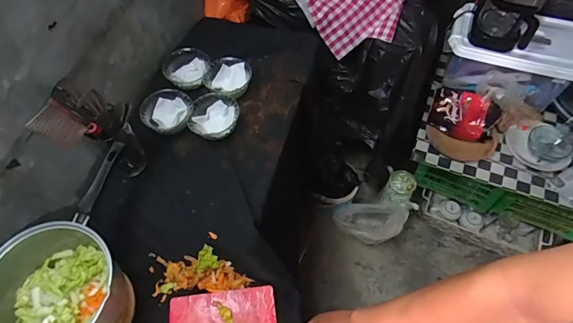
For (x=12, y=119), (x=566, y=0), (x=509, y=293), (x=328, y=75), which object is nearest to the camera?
(x=509, y=293)

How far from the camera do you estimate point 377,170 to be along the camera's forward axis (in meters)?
1.50

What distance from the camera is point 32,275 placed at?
23.58 inches

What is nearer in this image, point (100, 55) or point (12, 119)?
point (12, 119)

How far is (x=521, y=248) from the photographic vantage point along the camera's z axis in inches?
56.00

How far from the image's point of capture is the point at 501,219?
4.584 feet

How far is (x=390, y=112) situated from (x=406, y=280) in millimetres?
669

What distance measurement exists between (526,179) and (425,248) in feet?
1.54

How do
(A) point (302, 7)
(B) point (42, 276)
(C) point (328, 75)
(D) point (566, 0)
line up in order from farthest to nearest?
(D) point (566, 0) > (C) point (328, 75) > (A) point (302, 7) > (B) point (42, 276)

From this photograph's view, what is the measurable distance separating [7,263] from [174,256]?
0.27m

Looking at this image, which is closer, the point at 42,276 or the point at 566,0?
the point at 42,276

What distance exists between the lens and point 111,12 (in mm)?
708

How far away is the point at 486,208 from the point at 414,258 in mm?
326

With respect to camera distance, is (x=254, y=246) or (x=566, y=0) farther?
(x=566, y=0)

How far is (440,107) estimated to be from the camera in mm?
1206

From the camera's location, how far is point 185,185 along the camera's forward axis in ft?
2.43

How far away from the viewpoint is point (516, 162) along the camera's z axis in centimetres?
118.4

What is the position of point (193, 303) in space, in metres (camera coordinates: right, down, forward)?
(-0.167, 0.254, 0.648)

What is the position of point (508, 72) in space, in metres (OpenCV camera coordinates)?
(0.690, -0.275, 1.165)

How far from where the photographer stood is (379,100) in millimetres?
1068

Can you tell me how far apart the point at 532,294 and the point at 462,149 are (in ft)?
3.04

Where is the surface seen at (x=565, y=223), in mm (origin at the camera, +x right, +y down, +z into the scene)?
(950, 211, 1290)

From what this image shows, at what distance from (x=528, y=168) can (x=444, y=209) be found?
36.9 centimetres
